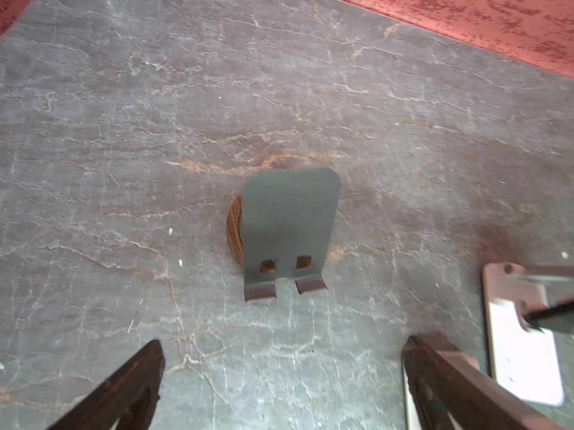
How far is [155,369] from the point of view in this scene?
0.288 feet

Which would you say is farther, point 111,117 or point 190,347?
point 111,117

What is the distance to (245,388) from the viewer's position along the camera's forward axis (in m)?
0.19

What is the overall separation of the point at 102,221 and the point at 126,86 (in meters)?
0.14

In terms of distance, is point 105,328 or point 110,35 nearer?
point 105,328

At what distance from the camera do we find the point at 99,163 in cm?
22.9

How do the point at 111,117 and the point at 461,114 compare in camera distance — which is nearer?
the point at 111,117

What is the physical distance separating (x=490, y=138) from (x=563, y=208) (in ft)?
0.38

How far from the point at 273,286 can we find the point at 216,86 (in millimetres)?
218

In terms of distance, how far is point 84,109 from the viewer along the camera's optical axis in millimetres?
244

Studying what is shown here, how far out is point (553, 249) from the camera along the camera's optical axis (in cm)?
27.9

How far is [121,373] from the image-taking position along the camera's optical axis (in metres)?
0.07

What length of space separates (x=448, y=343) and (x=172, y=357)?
24.6 centimetres

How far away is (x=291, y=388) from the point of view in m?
0.20

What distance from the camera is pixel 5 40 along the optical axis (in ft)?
0.83

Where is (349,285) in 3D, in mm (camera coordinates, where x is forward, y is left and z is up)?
(232, -60, -63)

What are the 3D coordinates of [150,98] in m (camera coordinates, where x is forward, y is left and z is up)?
(0.258, 0.147, 0.117)
